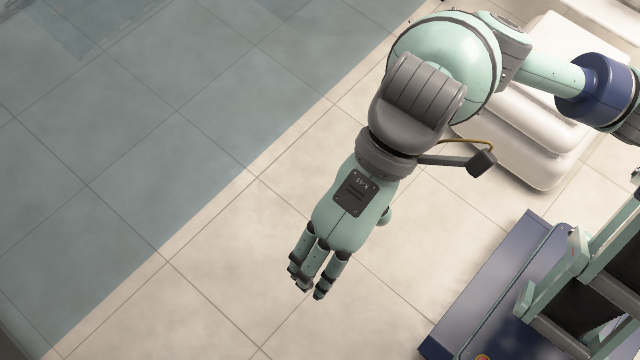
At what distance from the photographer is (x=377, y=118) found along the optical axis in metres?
0.545

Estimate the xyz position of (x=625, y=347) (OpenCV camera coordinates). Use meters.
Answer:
(0.954, 0.523, 1.828)

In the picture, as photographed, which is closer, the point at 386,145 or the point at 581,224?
the point at 386,145

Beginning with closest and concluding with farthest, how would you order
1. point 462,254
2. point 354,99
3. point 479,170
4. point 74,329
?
point 479,170 → point 74,329 → point 462,254 → point 354,99

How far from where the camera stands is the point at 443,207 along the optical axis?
2.184 metres

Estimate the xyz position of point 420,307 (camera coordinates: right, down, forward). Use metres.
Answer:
(0.345, 0.438, 2.011)

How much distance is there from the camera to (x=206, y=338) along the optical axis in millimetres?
1948

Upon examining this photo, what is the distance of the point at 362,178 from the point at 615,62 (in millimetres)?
549

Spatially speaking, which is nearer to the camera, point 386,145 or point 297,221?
point 386,145

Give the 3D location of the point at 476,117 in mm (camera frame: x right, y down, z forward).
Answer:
(573, -229, 2142)

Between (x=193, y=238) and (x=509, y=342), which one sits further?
(x=193, y=238)

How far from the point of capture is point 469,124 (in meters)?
2.187

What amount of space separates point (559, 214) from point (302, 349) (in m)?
1.072

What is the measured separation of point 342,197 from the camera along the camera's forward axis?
1.923 feet

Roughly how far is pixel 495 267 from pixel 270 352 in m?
0.795

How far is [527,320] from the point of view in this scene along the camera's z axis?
1.546 m

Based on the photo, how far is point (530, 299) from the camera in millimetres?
1590

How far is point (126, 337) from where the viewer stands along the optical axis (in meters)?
1.944

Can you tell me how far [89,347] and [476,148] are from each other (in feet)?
5.172

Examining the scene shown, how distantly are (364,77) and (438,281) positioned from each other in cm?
90.7

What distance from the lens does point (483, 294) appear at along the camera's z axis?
1.898 m

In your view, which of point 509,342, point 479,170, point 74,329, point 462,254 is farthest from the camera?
point 462,254

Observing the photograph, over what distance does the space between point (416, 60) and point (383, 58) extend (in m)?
2.011
